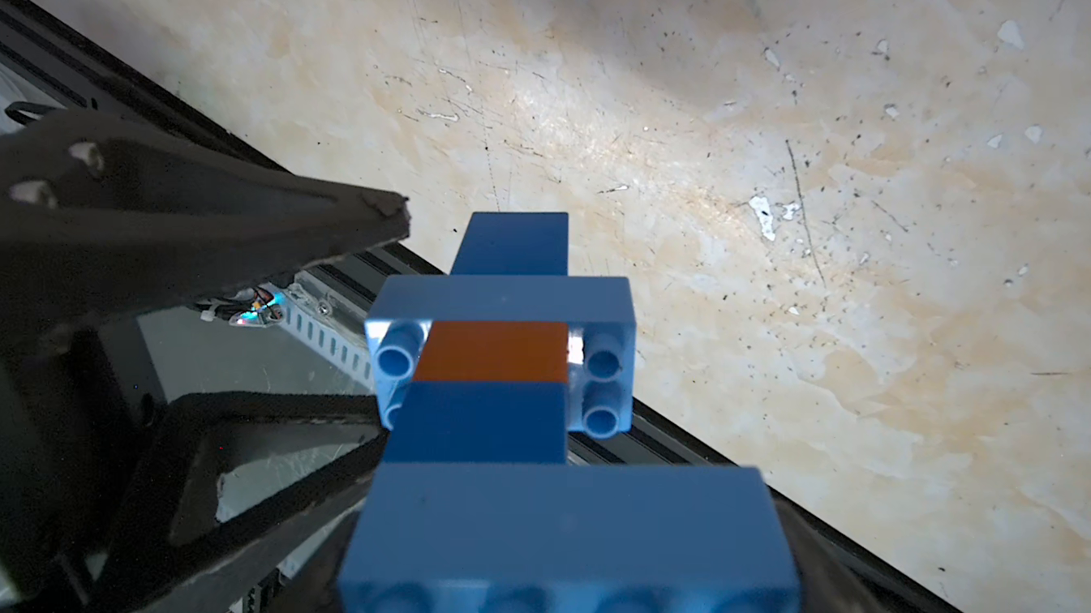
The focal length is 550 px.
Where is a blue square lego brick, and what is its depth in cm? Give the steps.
Position in the image: (560, 593)
Opposite edges: (342, 594), (798, 599)
Apparent size = √((798 − 342)² + (599 − 594)²) = 456 px
True size ≈ 6.3 cm
Distance from the camera = focal length × true size ÷ apparent size = 550 × 6.3 ÷ 456 = 7.6 cm
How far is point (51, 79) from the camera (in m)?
0.43
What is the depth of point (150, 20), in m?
0.36
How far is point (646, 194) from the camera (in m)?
0.27
